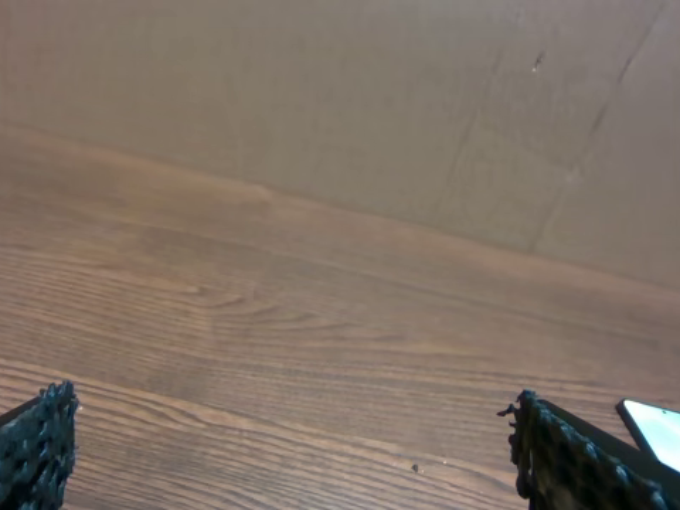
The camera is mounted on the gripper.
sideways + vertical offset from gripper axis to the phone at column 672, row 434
Right 29.1 cm, then down 20.9 cm.

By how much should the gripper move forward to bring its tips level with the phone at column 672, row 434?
18.8 cm.

